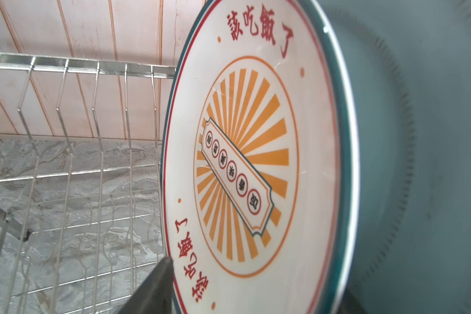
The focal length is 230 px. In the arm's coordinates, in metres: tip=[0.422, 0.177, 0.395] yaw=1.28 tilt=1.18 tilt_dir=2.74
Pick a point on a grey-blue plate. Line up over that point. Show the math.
Grey-blue plate: pixel (426, 41)
Spot straight below the gripper: (210, 294)
Error right in the picture ~ 0.048 m
Error up in the picture ~ 0.053 m
Picture right, in the arm's axes = (cos(yaw), sin(yaw)) = (cos(1.28), sin(1.28)) = (0.287, 0.958)
Picture up, in the arm's axes = (-sin(yaw), cos(yaw)) = (-0.958, 0.287)
Move = error right * picture right + error up * picture up = 0.048 * (0.287, 0.958) + 0.053 * (-0.958, 0.287) = (-0.037, 0.061) m
Goal = tip + move = (0.422, 0.177) + (-0.037, 0.061) = (0.385, 0.238) m
Distance to move = sqrt((-0.037)**2 + 0.061**2) = 0.071 m
Lined up already (within 0.02 m)? 0.071 >= 0.02, so no
